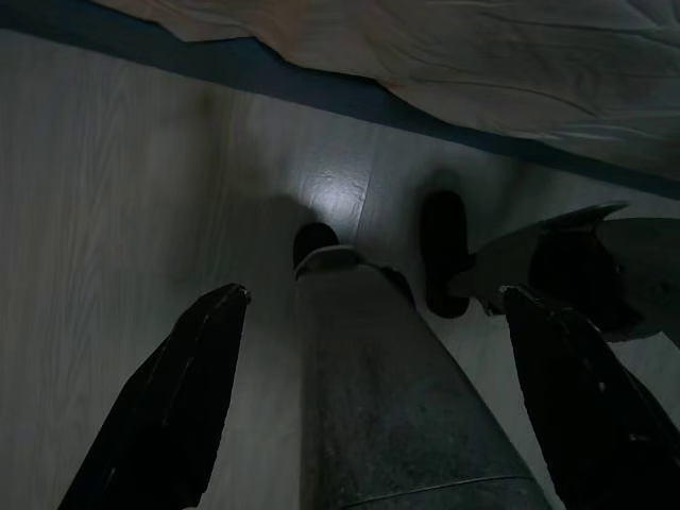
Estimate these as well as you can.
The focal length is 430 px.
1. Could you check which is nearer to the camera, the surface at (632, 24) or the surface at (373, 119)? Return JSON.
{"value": "surface at (632, 24)"}
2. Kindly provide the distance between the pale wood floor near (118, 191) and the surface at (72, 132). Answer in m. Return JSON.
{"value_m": 0.091}
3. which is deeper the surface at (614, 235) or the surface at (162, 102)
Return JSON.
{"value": "surface at (162, 102)"}
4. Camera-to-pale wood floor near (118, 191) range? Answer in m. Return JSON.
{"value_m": 0.572}
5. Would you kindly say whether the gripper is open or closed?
It is open.
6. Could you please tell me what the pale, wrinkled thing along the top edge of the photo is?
It looks like a piece of creased fabric or a similar soft covering, though the dim light makes it hard to be certain.
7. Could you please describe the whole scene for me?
This is a very dim view looking down at a floor with a wood-grain pattern, with two dark gripper fingers reaching in from the bottom. Between and beside them are greyish, leg-like shapes that end in dark, rounded forms on the floor. A wrinkled, pale covering with a bluish strip below it runs along the top, and a small patch of light reflects off the floor.
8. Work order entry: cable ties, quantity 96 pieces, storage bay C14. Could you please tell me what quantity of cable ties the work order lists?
The work order lists 96 pieces of cable ties.
